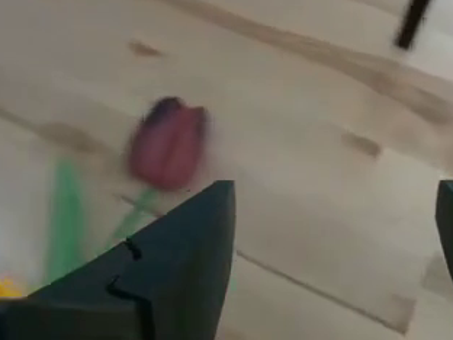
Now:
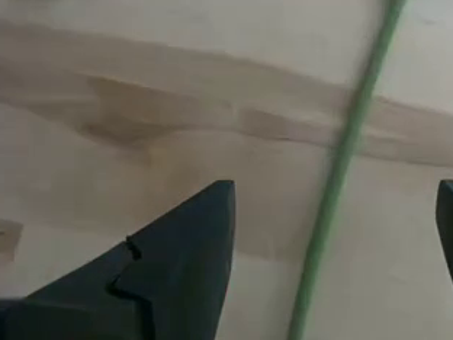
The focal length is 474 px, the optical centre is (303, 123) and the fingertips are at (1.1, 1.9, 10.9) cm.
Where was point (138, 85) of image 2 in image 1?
[441, 96]
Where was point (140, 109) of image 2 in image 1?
[441, 108]
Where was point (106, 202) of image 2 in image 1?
[421, 147]
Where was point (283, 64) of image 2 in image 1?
out of view
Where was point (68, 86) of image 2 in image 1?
[409, 91]
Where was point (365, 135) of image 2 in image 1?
out of view
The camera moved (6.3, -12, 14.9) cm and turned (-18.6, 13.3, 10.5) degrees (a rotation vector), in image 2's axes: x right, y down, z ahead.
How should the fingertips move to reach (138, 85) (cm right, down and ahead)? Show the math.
Match in image 1: (441, 96)
Lens distortion: small
With the camera's turn undone = (441, 96) rotated by (18.6, -13.3, -10.5) degrees = (311, -79)
Parallax in x = 311 - 138 = 173 px
Pixels from centre = 311 - 303 = 8 px
Depth = (focal length * move right - pixels from centre * move ahead) / parallax = (474 * 6.3 - 8 * 14.9) / 173 = (2986.2 - 119.2) / 173 = 2867 / 173 = 16.6 cm
Right of the camera = (x - centre x) * depth / focal length = (138 - 303) * 16.6 / 474 = -5.8 cm
Down from the camera = (y - centre y) * depth / focal length = (85 - 123) * 16.6 / 474 = -1.3 cm
From the fingertips = (right, down, depth) - fingertips = (-5.8, -1.3, 16.6) - (1.1, 1.9, 10.9) = (-6.9, -3.2, 5.7) cm
Between the fingers? no
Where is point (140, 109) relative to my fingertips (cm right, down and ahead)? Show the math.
Match in image 1: (441, 108)
Lens distortion: small
With the camera's turn undone = (441, 108) rotated by (18.6, -13.3, -10.5) degrees = (313, -66)
Parallax in y = -66 - 109 = -175 px
Pixels from centre = -66 - 123 = -189 px
Depth = (focal length * move down - pixels from centre * move ahead) / parallax = (474 * (-12) - (-189) * 14.9) / (-175) = (-5688 - (-2816.1)) / (-175) = -2871.9 / (-175) = 16.4 cm
Right of the camera = (x - centre x) * depth / focal length = (140 - 303) * 16.4 / 474 = -5.6 cm
Down from the camera = (y - centre y) * depth / focal length = (109 - 123) * 16.4 / 474 = -0.5 cm
From the fingertips = (right, down, depth) - fingertips = (-5.6, -0.5, 16.4) - (1.1, 1.9, 10.9) = (-6.7, -2.4, 5.5) cm
Between the fingers? no
